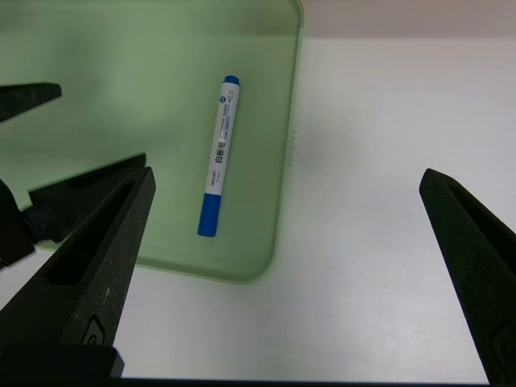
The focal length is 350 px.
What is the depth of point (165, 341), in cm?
32.9
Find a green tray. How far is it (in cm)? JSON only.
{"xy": [98, 48], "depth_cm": 35.9}
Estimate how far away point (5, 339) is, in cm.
6.0
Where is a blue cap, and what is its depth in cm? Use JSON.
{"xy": [209, 215], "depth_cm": 31.0}
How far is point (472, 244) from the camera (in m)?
0.09
